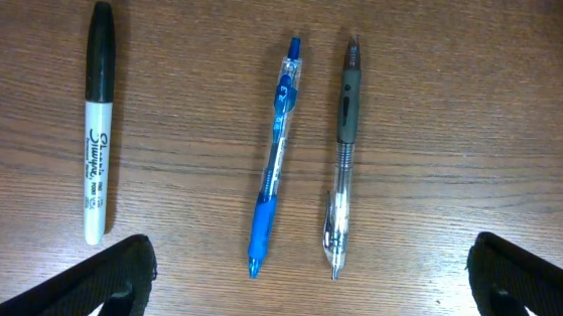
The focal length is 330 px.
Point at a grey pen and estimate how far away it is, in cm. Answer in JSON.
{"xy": [341, 159], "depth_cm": 18.5}
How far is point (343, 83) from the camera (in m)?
0.175
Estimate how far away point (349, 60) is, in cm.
17.3
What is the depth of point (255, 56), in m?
0.179
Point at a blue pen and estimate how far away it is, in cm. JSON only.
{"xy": [273, 159], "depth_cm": 18.2}
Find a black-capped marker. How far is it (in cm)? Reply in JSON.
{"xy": [97, 126], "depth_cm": 17.3}
